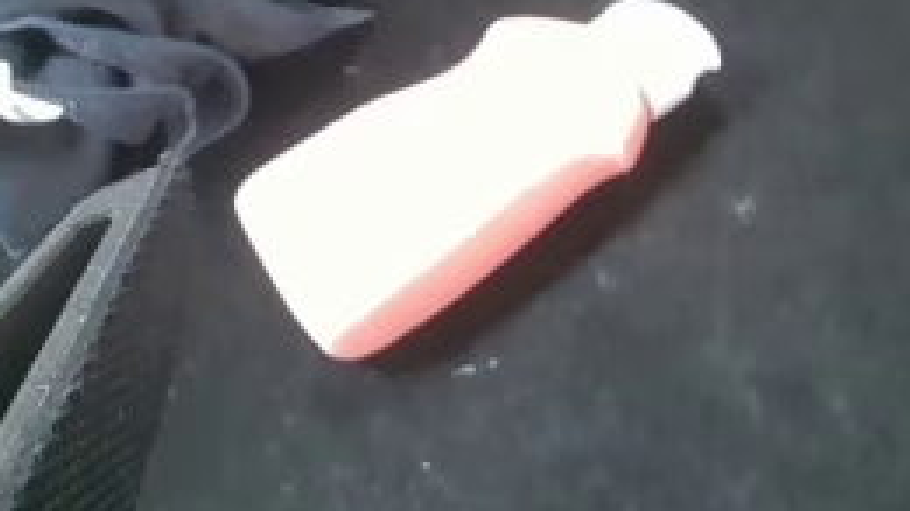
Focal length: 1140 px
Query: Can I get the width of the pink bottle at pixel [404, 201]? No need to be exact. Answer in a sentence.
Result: The real-world width of the pink bottle at pixel [404, 201] is close to 4 centimeters.
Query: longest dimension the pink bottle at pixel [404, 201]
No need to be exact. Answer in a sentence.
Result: The longest side of the pink bottle at pixel [404, 201] is approximately 12 centimeters.
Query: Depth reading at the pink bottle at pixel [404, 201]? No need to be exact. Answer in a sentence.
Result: The z-distance from the camera to the pink bottle at pixel [404, 201] is 26 centimeters.
